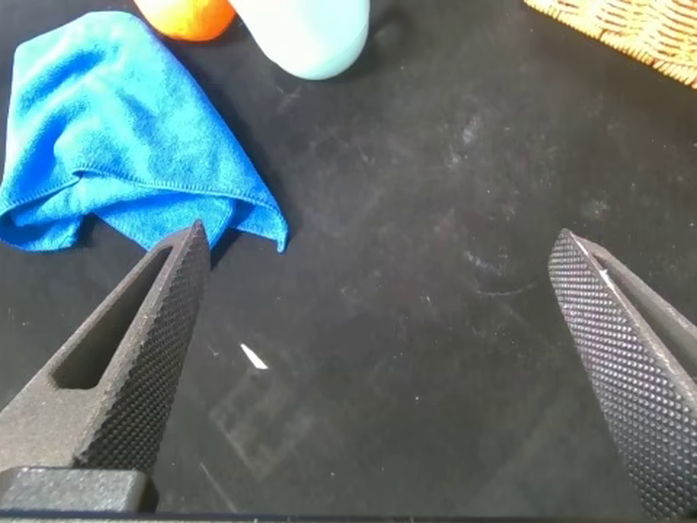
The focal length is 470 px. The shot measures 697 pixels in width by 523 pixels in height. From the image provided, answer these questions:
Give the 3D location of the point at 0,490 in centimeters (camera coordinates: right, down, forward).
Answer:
(-4.6, 3.0, 6.1)

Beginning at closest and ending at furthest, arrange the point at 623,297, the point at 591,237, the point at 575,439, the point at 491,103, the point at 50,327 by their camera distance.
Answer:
the point at 623,297, the point at 575,439, the point at 591,237, the point at 491,103, the point at 50,327

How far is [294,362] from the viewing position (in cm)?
26.7

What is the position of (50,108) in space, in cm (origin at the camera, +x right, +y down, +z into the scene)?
(-20.1, -10.3, 31.5)

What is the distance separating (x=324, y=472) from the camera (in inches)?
9.77

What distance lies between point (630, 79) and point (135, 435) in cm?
29.2

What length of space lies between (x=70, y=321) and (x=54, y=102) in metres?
0.150

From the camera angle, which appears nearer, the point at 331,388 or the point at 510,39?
the point at 331,388

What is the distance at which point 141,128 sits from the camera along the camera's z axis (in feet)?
0.978

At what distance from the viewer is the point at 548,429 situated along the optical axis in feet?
0.744

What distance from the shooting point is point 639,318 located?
3.50 inches

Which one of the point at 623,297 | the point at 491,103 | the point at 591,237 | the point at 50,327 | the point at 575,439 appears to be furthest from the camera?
the point at 50,327

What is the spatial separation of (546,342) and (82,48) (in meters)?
0.356

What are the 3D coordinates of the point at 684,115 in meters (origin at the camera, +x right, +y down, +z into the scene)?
(0.176, -0.076, 0.247)

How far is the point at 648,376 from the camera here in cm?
8.3

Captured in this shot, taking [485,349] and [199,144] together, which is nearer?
[485,349]

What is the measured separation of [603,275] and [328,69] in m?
0.238

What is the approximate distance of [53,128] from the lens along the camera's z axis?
312mm

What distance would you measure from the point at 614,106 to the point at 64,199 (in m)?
0.339

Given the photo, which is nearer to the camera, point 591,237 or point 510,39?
point 591,237

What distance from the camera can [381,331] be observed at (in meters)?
0.259

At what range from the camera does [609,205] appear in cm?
24.6
